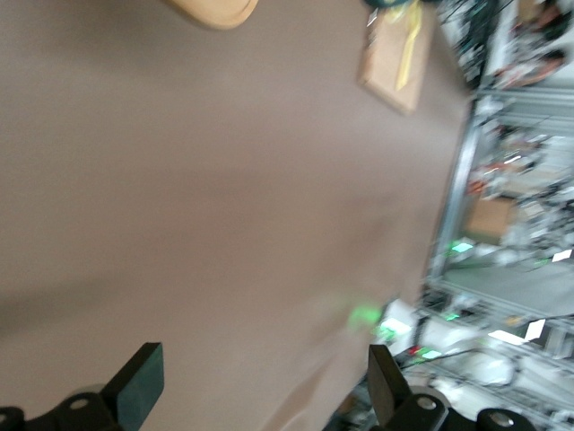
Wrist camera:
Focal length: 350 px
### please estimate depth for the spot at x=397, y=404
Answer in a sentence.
I'd estimate 11.2 cm.

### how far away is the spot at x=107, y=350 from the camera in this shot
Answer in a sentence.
I'd estimate 32.6 cm.

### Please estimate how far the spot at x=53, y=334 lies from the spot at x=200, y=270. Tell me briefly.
Approximately 15.8 cm.

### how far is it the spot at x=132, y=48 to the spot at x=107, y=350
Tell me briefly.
Looks like 26.9 cm.

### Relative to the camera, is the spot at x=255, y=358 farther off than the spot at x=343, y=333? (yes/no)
no

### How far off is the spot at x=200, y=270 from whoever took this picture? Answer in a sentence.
It's about 40.6 cm away.

